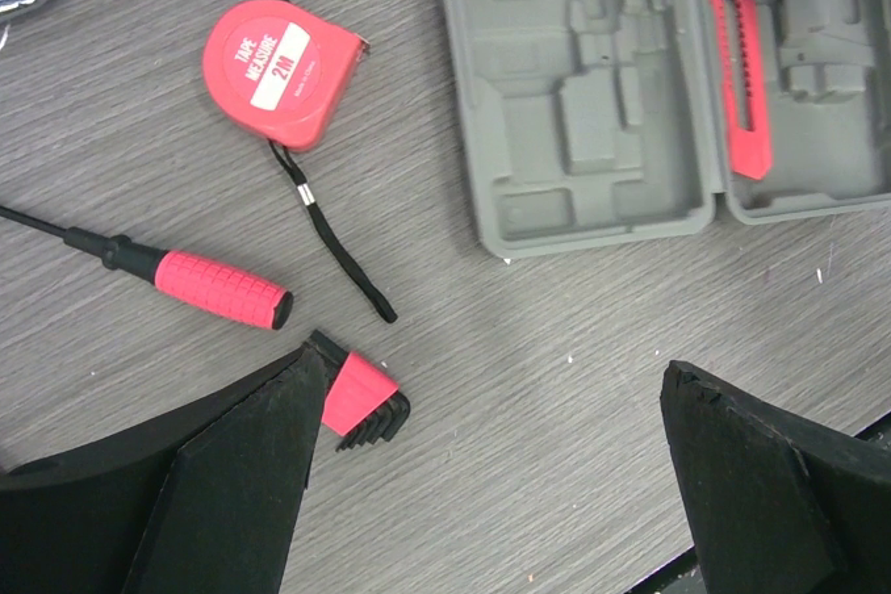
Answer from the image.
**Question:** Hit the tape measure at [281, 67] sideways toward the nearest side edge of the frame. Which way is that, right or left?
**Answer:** left

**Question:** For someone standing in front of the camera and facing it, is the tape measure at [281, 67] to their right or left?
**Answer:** right

